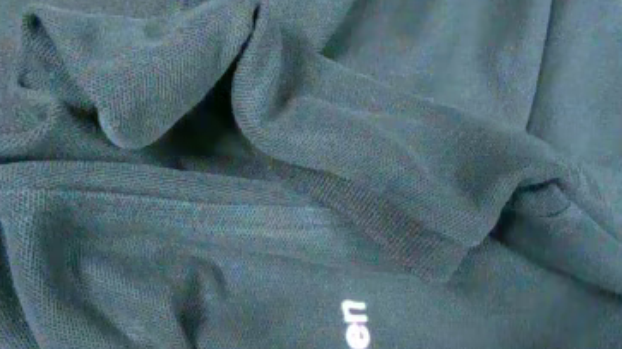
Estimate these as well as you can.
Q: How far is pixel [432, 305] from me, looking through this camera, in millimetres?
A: around 193 millimetres
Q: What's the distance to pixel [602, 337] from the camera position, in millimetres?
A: around 208 millimetres
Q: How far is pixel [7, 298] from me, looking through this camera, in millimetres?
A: around 145 millimetres
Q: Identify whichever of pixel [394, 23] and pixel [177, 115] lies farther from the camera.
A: pixel [394, 23]
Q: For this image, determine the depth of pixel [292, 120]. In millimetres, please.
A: around 154 millimetres
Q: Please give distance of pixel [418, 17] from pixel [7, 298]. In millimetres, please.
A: around 160 millimetres
